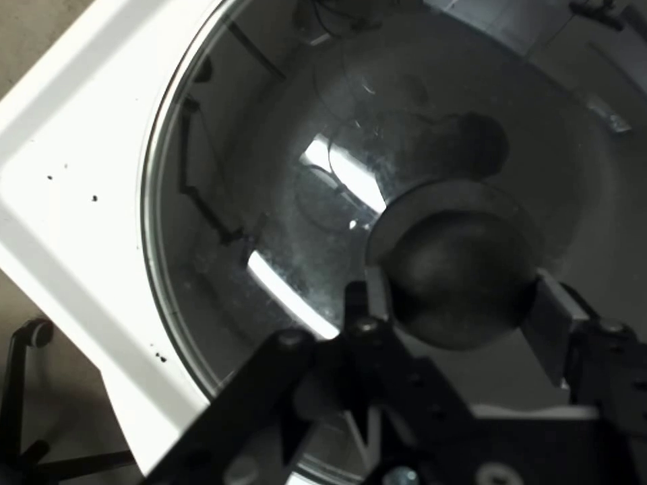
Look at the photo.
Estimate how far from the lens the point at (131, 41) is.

30.3 cm, roughly.

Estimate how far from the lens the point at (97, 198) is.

33.5 cm, roughly.

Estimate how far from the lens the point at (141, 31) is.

30.1 cm, roughly.

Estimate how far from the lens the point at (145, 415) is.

36.9 cm, roughly.

